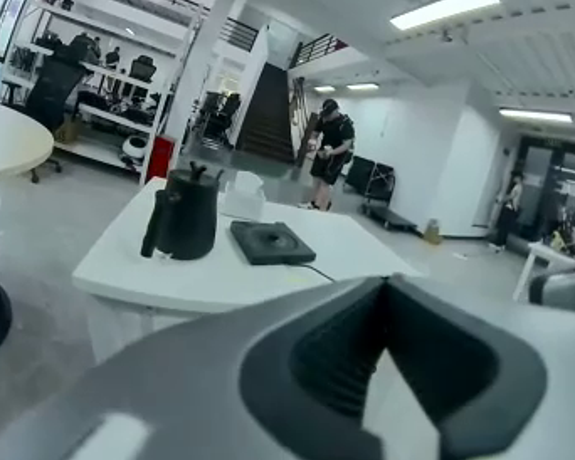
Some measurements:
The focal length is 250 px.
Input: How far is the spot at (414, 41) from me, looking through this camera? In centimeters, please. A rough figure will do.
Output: 239
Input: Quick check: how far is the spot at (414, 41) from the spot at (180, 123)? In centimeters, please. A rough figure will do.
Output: 322
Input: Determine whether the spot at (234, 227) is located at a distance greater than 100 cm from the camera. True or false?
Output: False
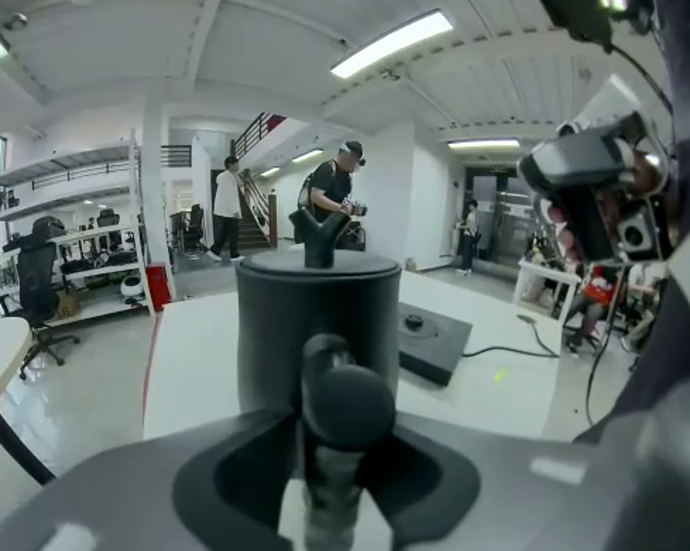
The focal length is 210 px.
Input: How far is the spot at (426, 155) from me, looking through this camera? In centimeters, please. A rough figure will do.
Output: 359
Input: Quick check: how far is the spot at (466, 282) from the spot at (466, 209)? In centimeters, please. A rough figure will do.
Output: 217
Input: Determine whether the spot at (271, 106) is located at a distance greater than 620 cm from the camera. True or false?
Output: False
